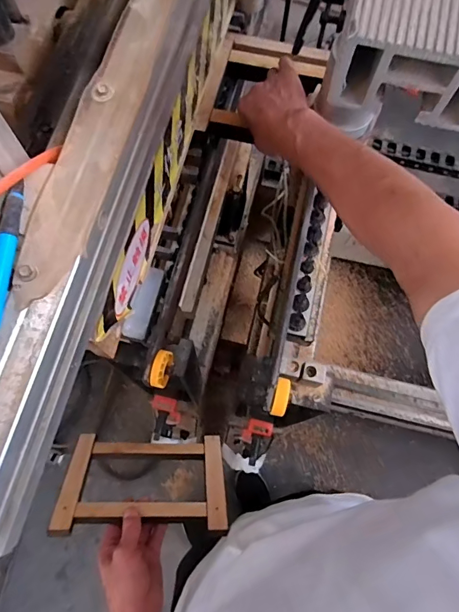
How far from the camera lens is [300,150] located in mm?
448

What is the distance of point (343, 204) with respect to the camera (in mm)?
398

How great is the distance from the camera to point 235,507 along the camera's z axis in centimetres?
134.9

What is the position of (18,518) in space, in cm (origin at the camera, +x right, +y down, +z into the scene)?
(-15.1, 15.3, 28.6)

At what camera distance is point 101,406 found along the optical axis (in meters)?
1.484

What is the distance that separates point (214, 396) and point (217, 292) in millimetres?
525

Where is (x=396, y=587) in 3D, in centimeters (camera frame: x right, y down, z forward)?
(8.9, 15.0, 21.6)

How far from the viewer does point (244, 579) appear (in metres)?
0.390

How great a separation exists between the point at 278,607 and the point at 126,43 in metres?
0.463

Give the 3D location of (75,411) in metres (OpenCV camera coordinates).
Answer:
(-0.549, 0.377, 1.434)

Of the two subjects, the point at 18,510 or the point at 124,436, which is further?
the point at 124,436

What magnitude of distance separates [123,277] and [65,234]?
0.388 ft

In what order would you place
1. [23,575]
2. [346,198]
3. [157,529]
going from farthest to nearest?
[23,575] → [157,529] → [346,198]

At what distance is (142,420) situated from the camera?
1534 millimetres

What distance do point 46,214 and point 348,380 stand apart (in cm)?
110.7

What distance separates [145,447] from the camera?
2.240 ft

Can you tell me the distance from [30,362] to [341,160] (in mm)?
322

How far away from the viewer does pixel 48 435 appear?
304 millimetres

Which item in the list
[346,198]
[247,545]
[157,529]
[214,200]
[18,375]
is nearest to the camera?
[18,375]

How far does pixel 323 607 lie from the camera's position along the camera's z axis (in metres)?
0.257

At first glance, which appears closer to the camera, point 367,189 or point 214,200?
point 367,189

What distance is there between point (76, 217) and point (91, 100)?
103 millimetres

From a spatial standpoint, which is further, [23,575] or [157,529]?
[23,575]
